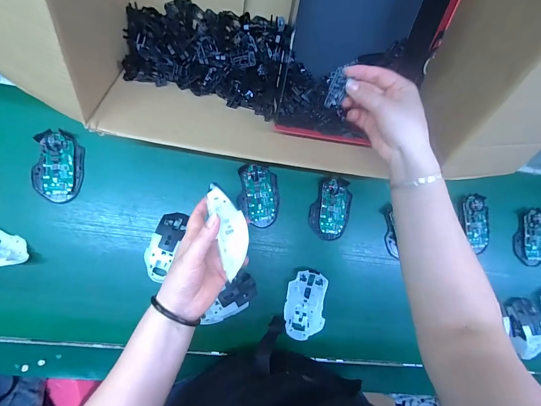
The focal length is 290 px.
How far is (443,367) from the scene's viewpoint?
286mm

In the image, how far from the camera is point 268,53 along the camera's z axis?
466 mm

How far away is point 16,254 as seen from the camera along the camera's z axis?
0.443 meters

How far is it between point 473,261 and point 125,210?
500mm

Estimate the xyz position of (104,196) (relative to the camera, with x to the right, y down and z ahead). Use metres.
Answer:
(-0.282, -0.011, 0.496)

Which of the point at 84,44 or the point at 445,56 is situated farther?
the point at 445,56

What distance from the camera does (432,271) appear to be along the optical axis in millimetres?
322

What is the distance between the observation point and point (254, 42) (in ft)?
1.518

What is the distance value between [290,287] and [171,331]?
24.1 cm

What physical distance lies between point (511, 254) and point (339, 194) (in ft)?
1.289

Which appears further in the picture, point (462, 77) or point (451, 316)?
point (462, 77)

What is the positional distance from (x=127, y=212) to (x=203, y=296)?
0.816ft

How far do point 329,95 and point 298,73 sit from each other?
122 mm

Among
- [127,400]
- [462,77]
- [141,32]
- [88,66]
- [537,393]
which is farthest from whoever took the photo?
[141,32]

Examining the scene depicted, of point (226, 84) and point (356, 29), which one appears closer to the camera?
point (356, 29)

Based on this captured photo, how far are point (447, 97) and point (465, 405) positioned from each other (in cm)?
38.7

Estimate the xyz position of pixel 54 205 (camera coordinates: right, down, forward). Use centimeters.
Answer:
(-35.6, 0.3, 48.2)

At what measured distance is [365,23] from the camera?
0.424m

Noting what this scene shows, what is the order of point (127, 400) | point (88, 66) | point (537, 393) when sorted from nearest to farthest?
point (537, 393) → point (127, 400) → point (88, 66)

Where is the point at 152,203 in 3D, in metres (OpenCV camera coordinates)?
(-0.205, 0.002, 0.506)

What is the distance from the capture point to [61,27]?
0.299 meters

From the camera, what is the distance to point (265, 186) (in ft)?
1.718

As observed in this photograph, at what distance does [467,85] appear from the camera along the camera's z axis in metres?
0.402
